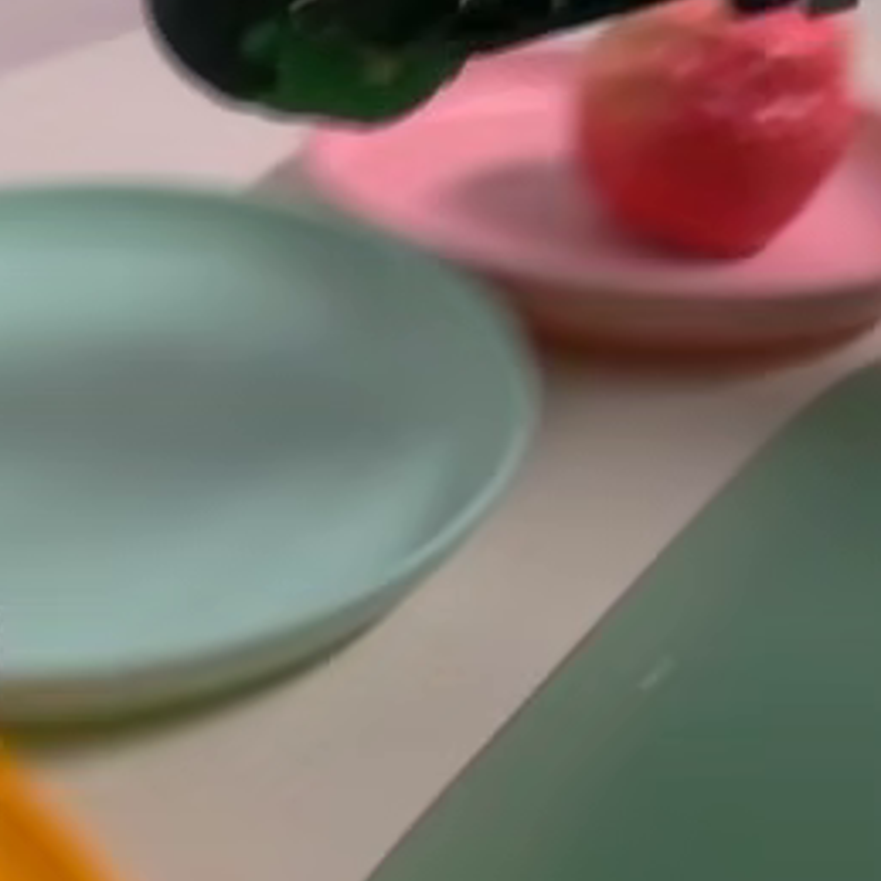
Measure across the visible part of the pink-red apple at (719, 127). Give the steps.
Actual size: about 7.4 cm
Edges: (576, 107), (852, 147)
Size in pixels = sqrt((852 - 576)^2 + (147 - 107)^2) = 279 px
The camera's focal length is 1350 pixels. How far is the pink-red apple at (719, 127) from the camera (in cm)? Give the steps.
Depth = focal length * actual size / size in pixels = 1350 * 7.4 / 279 = 35.8 cm
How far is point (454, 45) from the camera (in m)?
0.21
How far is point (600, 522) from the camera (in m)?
0.27
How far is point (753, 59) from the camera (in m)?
0.34
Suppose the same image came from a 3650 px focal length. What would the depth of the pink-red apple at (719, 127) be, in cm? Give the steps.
Depth = focal length * actual size / size in pixels = 3650 * 7.4 / 279 = 96.8 cm
